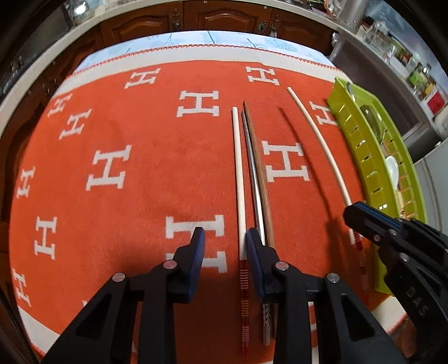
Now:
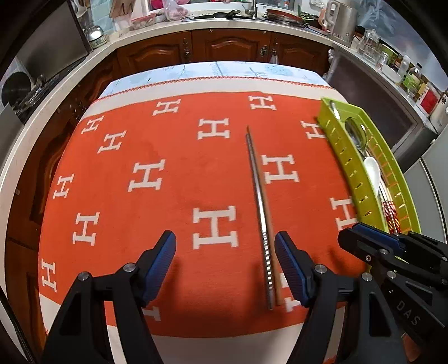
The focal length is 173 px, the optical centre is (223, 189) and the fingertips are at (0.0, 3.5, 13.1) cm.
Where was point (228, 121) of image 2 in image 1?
[218, 94]
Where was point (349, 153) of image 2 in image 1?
[367, 147]
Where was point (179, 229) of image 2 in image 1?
[147, 246]
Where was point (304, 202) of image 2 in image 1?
[315, 209]
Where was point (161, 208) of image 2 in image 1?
[123, 215]
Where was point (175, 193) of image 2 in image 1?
[142, 193]
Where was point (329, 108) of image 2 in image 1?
[345, 91]
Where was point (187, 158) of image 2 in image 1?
[160, 142]
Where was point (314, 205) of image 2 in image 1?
[326, 213]
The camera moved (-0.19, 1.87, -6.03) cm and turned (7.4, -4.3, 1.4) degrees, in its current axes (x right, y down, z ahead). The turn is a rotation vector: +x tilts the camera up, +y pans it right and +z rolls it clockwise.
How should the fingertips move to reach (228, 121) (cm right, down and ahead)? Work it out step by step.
Match in image 1: (218, 94)
Lens distortion: too large to triangulate
Depth by eye ≈ 25.9 cm
Right of the camera ≈ 0.8 cm
Down from the camera ≈ -11.0 cm
Offset = (right, down, depth) - fingertips = (0.8, -11.0, 25.9) - (0.0, 3.5, 13.1) = (0.8, -14.5, 12.8) cm
Between the fingers? no
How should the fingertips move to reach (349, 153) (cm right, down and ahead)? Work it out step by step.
Match in image 1: (367, 147)
Lens distortion: too large to triangulate
Depth by eye ≈ 19.8 cm
Right of the camera ≈ 18.3 cm
Down from the camera ≈ -5.3 cm
Offset = (right, down, depth) - fingertips = (18.3, -5.3, 19.8) - (0.0, 3.5, 13.1) = (18.3, -8.8, 6.7) cm
Between the fingers? no
